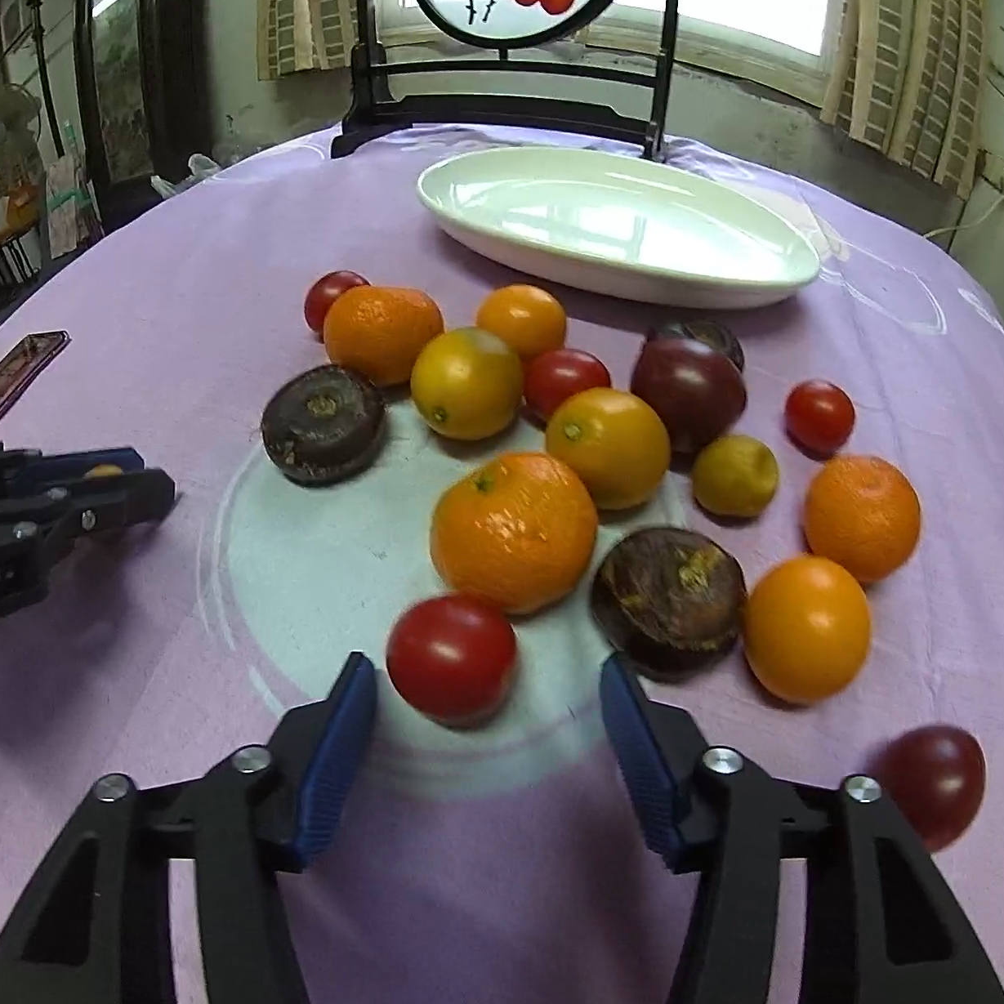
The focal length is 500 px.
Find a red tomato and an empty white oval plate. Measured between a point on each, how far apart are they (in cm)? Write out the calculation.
Red tomato: pixel (452, 659), depth ~ 10.5 cm
Empty white oval plate: pixel (733, 282), depth ~ 18.2 cm
Gap across the image ~ 17.9 cm
Depth gap = 18.2 - 10.5 = 7.7 cm
Straight-line distance = sqrt(gap across the image**2 + depth gap**2) = sqrt(17.9**2 + 7.7**2) = 19.5 cm
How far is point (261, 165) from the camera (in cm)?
40.2
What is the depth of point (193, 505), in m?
0.157
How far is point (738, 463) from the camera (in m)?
0.141
